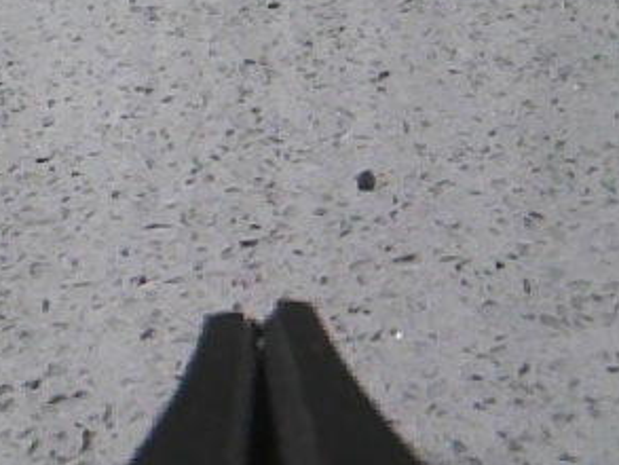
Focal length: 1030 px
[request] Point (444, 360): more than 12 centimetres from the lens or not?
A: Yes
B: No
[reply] A
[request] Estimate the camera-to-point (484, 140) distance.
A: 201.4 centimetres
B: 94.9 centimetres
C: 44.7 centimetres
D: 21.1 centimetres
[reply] D
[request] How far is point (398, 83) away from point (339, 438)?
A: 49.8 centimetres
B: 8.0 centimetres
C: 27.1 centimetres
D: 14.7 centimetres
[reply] D
